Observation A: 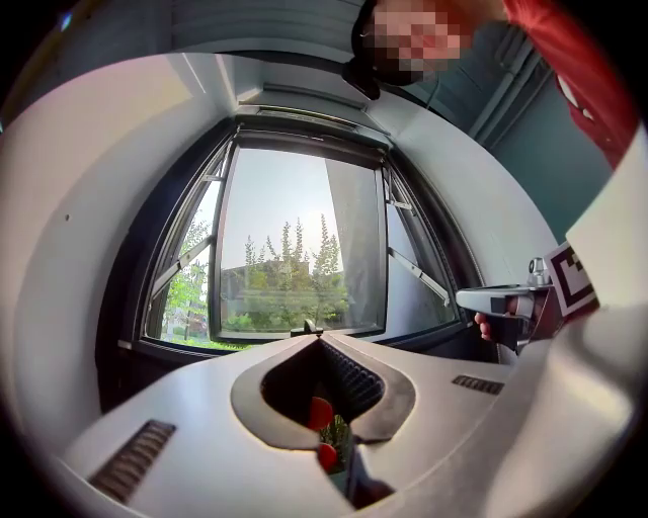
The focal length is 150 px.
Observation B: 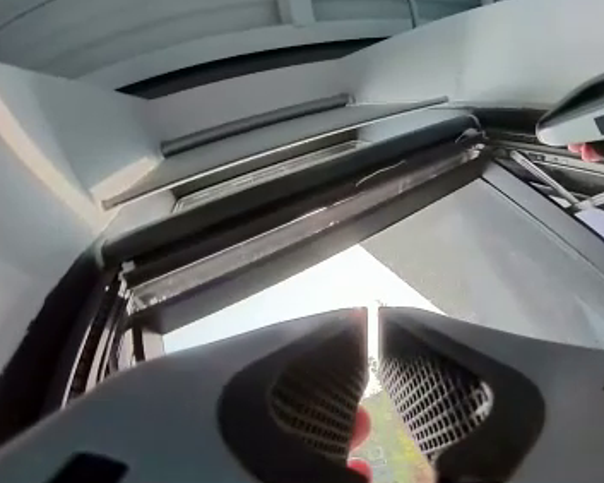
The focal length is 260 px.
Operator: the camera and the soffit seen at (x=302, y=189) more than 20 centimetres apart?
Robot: Yes.
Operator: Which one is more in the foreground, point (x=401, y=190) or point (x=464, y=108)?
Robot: It's point (x=401, y=190).
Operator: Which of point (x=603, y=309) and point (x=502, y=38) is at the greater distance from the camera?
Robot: It's point (x=502, y=38).
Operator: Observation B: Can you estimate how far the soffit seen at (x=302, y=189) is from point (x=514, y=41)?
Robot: Roughly 48.8 centimetres.
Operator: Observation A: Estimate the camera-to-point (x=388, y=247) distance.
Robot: Depth: 62.1 centimetres.
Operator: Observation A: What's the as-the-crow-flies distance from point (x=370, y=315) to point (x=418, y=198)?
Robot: Straight line: 50.3 centimetres.
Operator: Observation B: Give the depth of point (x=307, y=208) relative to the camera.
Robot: Looks like 34.7 centimetres.
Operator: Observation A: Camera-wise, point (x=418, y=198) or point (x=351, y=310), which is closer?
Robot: Point (x=418, y=198) is the nearer one.
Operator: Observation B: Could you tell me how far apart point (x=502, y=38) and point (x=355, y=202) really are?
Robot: Somewhere around 44.9 centimetres.
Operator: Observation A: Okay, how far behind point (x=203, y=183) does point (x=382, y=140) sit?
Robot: Estimated 32.6 centimetres.
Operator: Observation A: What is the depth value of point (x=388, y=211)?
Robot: Point (x=388, y=211) sits about 64.4 centimetres away.
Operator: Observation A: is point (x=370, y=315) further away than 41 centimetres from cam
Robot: Yes.
